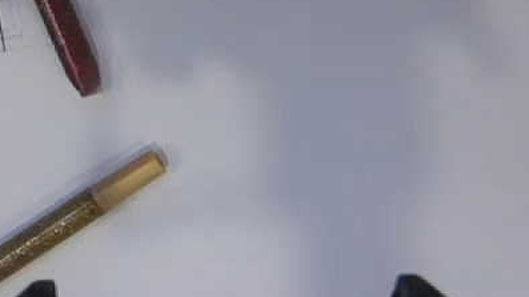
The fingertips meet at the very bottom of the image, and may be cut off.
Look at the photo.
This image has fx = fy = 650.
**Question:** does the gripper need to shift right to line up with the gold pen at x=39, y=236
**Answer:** No.

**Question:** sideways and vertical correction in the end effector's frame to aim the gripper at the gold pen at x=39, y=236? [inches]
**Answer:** left 3.1 and down 3.1

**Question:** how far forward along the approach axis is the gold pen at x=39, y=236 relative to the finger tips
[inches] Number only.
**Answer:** 6.0

